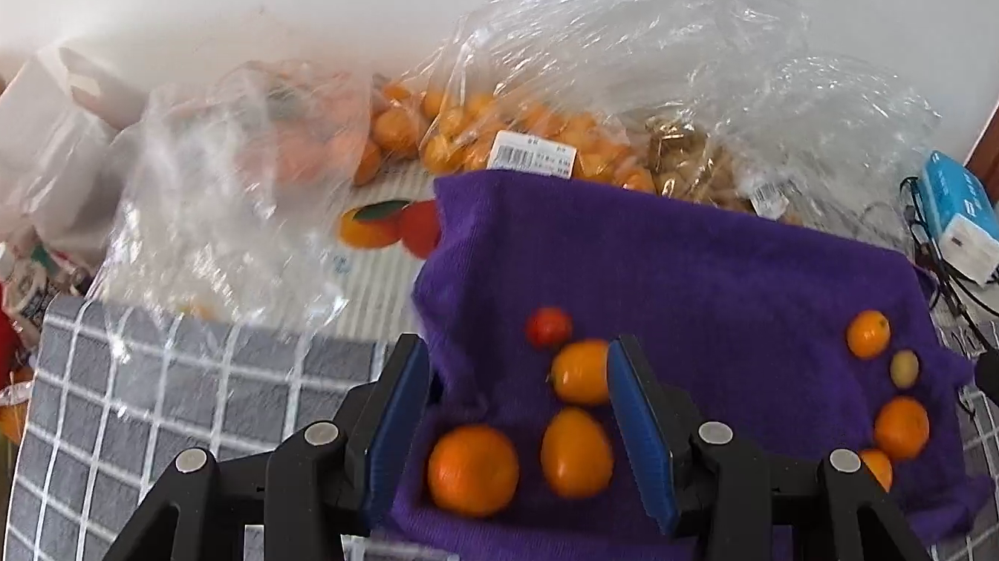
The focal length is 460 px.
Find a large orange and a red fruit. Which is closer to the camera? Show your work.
Large orange: pixel (473, 469), depth ≈ 16.1 cm
Red fruit: pixel (547, 329), depth ≈ 22.4 cm
Compare the depths: 16.1 < 22.4
Closer to the camera: large orange
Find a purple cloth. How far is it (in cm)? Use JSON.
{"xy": [741, 309], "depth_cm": 26.1}
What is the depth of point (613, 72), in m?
0.317
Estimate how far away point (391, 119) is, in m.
0.322
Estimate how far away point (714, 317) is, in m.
0.256
